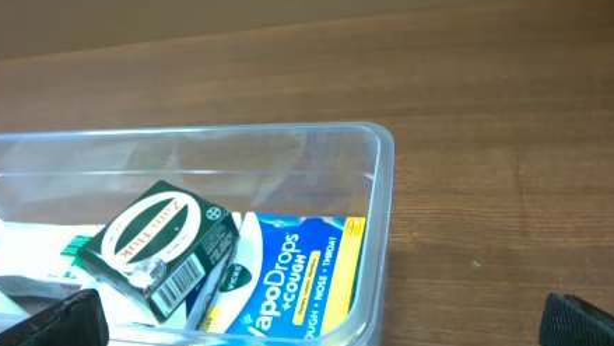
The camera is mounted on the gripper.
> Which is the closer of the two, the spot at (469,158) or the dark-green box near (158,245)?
dark-green box near (158,245)
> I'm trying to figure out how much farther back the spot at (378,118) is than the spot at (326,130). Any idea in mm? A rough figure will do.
159
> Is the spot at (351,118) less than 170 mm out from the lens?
Nope
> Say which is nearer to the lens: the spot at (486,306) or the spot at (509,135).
spot at (486,306)
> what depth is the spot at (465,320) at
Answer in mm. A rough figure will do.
256
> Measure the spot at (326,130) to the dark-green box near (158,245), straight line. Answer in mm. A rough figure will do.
110
